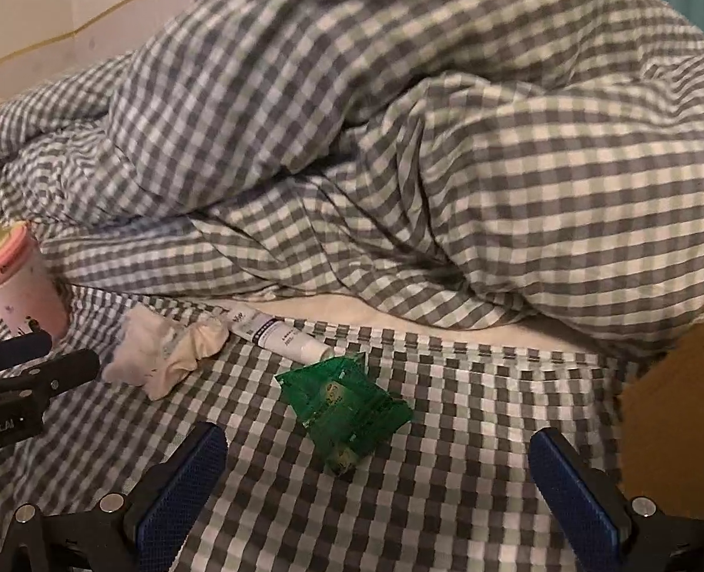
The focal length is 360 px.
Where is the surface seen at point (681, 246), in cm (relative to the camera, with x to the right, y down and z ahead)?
(20.9, -3.2, 16.0)

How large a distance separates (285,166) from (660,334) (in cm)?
29.9

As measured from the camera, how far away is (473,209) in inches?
8.59

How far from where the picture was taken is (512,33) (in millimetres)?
171

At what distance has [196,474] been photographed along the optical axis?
3.40 inches

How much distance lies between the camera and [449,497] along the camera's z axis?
177 millimetres

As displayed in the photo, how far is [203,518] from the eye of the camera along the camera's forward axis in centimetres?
17.3

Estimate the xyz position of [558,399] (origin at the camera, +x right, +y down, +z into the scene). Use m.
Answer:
(0.142, 0.076, 0.211)

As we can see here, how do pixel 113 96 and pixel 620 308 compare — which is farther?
pixel 113 96

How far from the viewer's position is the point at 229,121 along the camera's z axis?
0.227m

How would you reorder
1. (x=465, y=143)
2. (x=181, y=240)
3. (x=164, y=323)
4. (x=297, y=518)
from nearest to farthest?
(x=297, y=518), (x=465, y=143), (x=164, y=323), (x=181, y=240)

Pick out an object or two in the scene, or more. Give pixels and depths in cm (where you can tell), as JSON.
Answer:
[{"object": "white tube", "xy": [279, 335], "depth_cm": 27.1}, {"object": "crumpled white tissue", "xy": [163, 353], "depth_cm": 23.6}, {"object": "green wrapper", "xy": [344, 407], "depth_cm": 20.9}, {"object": "pink bottle", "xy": [21, 286]}]

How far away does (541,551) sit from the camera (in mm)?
139

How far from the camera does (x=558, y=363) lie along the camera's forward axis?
0.230 metres

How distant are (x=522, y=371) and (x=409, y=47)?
23.0cm

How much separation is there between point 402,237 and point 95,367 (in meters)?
0.232

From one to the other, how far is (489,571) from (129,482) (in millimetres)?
235

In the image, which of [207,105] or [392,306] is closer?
[207,105]
